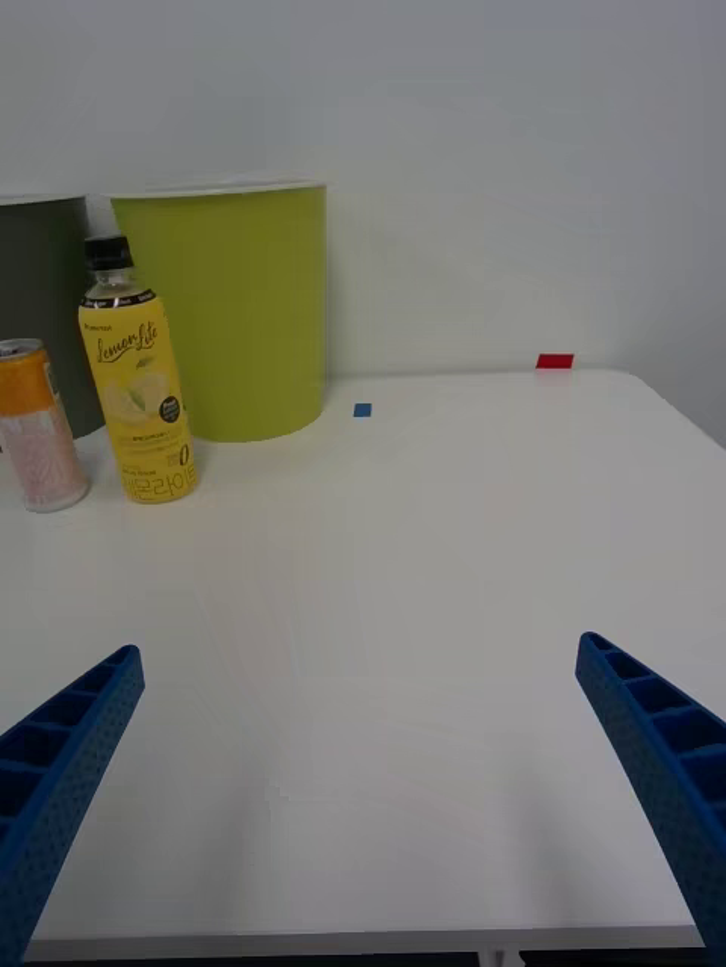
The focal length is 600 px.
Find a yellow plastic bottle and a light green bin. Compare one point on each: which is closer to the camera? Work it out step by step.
Yellow plastic bottle: at (138, 376), depth ~ 44.4 cm
Light green bin: at (230, 307), depth ~ 52.1 cm
Depths: 44.4 < 52.1
Closer: yellow plastic bottle
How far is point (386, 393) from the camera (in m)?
0.70
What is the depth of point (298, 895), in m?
0.23
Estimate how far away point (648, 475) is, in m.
0.51
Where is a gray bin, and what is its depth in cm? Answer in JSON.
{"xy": [41, 302], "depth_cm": 54.3}
